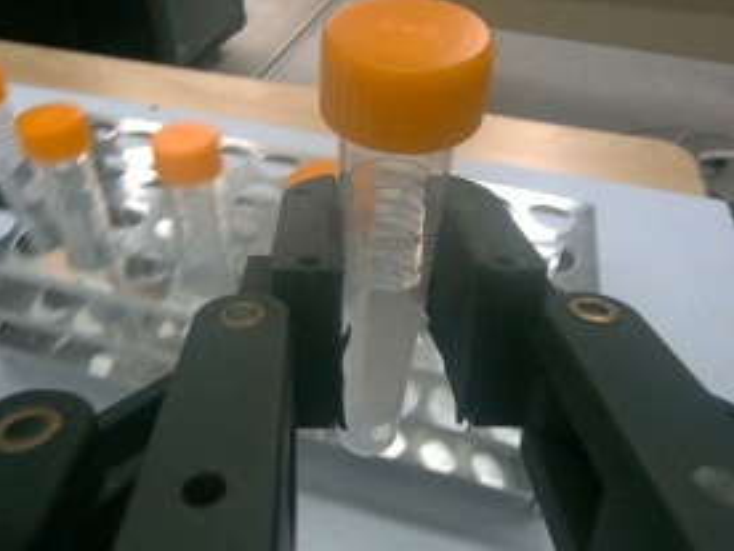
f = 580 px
> Width across the orange cap @ (184, 145), please.
1.9 centimetres
> Need depth of the orange cap @ (184, 145) from the camera.
16.7 centimetres
